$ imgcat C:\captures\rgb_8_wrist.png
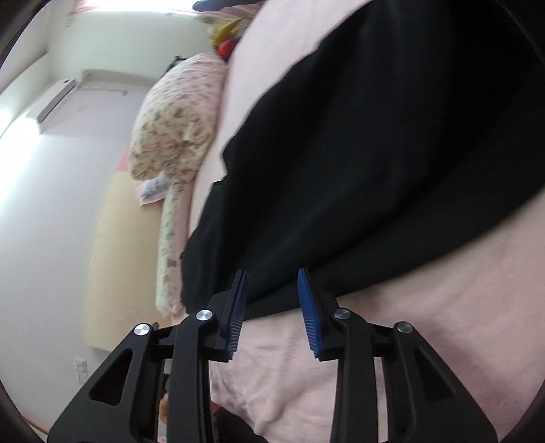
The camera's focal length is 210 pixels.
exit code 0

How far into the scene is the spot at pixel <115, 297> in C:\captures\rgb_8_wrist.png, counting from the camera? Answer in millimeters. Its depth is about 882mm.
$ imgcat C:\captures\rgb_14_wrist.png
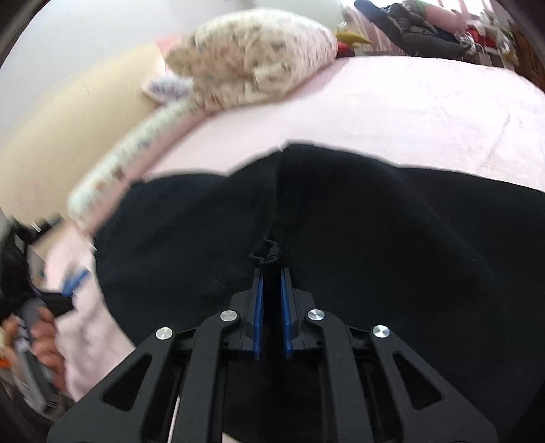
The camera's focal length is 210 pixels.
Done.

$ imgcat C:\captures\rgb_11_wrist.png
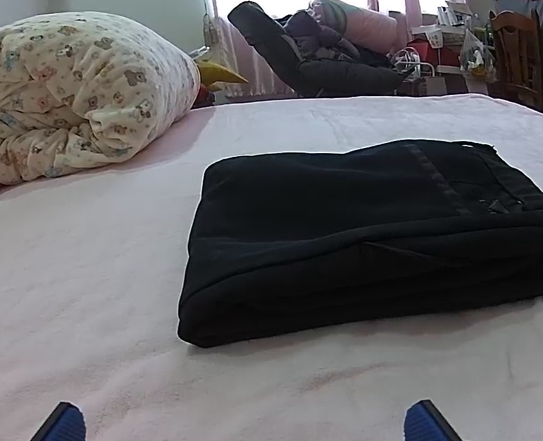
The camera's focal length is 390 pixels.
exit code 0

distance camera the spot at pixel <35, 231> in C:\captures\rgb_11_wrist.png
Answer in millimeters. That's 424mm.
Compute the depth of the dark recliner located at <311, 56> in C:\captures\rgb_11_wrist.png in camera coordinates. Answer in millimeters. That's 1644mm.
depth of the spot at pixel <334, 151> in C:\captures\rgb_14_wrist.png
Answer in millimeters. 156mm, roughly.
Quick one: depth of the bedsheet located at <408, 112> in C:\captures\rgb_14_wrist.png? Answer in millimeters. About 274mm.
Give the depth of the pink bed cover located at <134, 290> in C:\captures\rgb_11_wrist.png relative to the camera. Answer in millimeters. 272mm.
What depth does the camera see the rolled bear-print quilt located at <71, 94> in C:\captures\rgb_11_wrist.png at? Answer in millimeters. 646mm from the camera.
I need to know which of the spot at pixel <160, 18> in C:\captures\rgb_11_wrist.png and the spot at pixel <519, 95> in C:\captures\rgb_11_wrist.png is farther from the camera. The more distant is the spot at pixel <160, 18> in C:\captures\rgb_11_wrist.png.
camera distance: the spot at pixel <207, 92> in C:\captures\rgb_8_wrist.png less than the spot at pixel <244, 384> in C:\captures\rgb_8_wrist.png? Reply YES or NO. NO
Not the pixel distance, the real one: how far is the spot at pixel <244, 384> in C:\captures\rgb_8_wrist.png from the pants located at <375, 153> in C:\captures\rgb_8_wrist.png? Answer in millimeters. ~340mm
